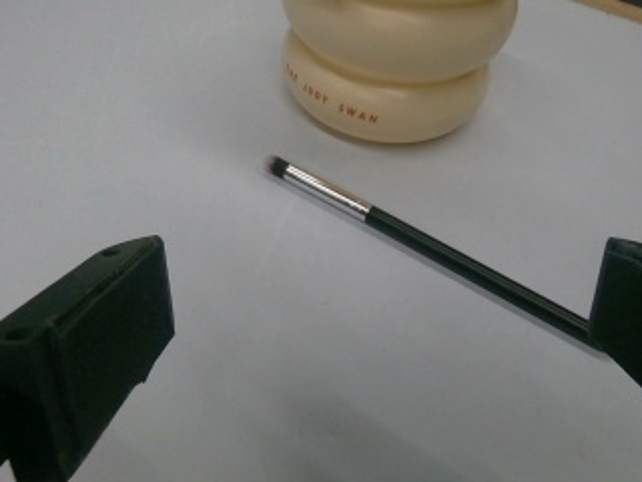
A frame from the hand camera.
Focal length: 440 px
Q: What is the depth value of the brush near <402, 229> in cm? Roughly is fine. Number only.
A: 17
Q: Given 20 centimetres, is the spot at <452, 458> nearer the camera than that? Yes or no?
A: Yes
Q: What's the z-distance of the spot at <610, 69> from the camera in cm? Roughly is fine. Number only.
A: 27
